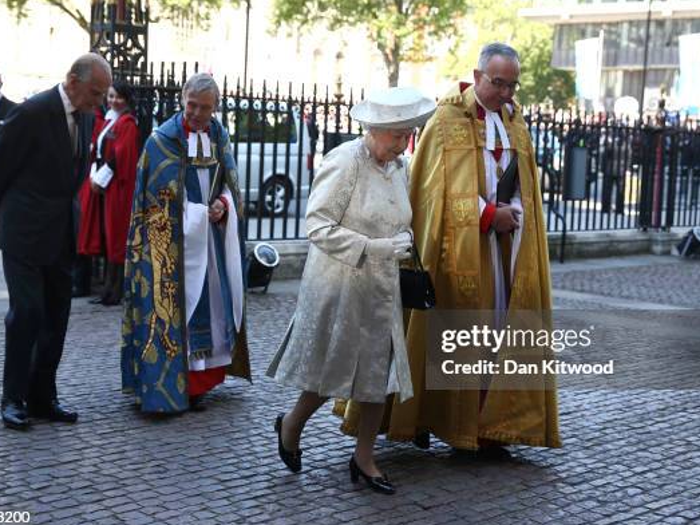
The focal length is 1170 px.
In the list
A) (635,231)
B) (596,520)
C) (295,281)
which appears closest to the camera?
(596,520)

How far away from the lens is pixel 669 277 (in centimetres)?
1374

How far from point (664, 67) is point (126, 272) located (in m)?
73.9

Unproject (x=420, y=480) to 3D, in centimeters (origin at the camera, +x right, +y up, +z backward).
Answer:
(32, -98, -527)

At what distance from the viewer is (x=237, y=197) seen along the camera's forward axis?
674cm

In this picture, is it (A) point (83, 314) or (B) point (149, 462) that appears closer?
(B) point (149, 462)

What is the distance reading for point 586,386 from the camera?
753cm

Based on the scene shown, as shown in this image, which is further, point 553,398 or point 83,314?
point 83,314

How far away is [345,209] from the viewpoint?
4944 millimetres

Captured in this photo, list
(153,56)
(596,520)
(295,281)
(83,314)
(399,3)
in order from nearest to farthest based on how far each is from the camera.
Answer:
(596,520) < (83,314) < (295,281) < (399,3) < (153,56)

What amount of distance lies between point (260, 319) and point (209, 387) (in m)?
2.80

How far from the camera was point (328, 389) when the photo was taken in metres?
4.97

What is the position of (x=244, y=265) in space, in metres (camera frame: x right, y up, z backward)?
(-0.62, -0.02, -6.82)

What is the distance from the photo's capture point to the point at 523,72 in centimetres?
7766

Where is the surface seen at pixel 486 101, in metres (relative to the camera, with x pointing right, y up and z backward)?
(0.65, 0.77, -5.58)

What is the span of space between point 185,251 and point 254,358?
62.7 inches

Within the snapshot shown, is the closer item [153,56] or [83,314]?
[83,314]

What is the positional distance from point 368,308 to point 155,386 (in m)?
1.70

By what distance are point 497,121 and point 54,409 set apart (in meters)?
2.67

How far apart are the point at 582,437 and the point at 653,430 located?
471 millimetres

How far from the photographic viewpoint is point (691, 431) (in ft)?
21.1

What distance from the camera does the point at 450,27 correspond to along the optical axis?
38.6m

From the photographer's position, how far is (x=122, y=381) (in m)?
6.43
